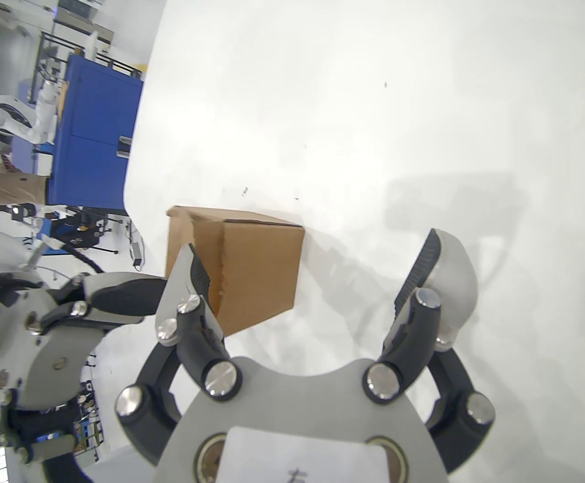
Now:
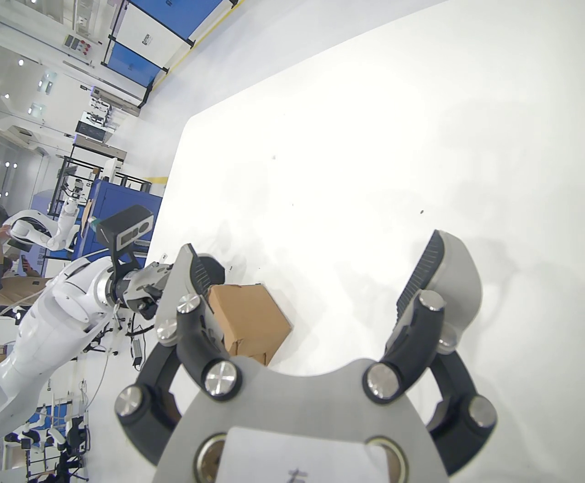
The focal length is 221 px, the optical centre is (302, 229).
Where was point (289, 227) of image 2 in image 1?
[379, 126]
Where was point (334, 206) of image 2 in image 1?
[513, 89]
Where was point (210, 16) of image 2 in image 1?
out of view
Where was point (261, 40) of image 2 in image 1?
out of view
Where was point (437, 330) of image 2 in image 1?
on the gripper
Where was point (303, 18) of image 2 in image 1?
out of view
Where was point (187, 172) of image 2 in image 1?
[182, 33]
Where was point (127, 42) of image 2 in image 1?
out of view
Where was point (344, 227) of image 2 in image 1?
[534, 138]
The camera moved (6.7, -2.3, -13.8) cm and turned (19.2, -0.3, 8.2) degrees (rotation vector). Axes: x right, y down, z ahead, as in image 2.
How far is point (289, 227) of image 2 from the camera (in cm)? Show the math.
Same point in image 1: (379, 126)
Lens distortion: small
Corrected for the turn = (379, 126) rotated by (-19.2, 0.3, -8.2) degrees = (364, 198)
Parallax in x = 364 - 289 = 75 px
Pixels from centre = 364 - 302 = 62 px
Depth = (focal length * move right - pixels from centre * move ahead) / parallax = (221 * 6.7 - 62 * (-13.8)) / 75 = (1480.7 - (-855.6)) / 75 = 2336.3 / 75 = 31.2 cm
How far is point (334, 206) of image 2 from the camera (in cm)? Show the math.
Same point in image 1: (513, 89)
Lens distortion: too large to triangulate
Depth ~ 27.4 cm
